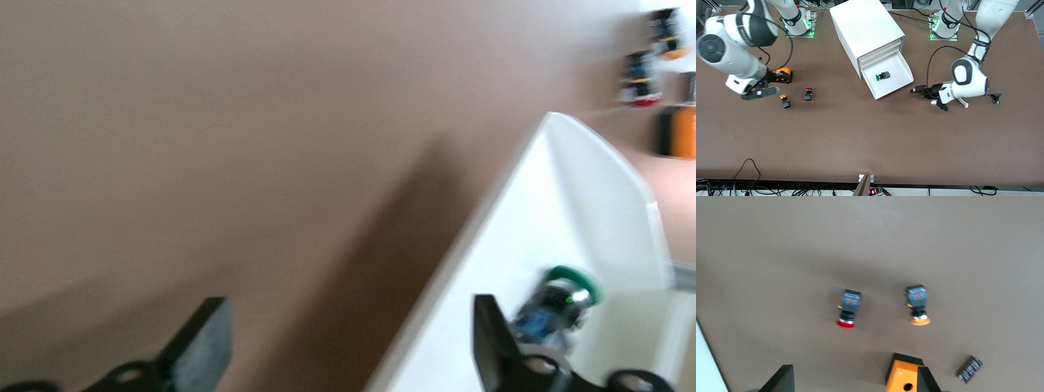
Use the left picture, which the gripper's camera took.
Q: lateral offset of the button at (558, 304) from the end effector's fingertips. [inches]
Right 5.6 in.
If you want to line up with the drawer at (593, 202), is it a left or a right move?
Right.
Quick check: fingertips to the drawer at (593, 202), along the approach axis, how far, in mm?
~221 mm.
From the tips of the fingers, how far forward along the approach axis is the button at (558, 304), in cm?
~17.6 cm.
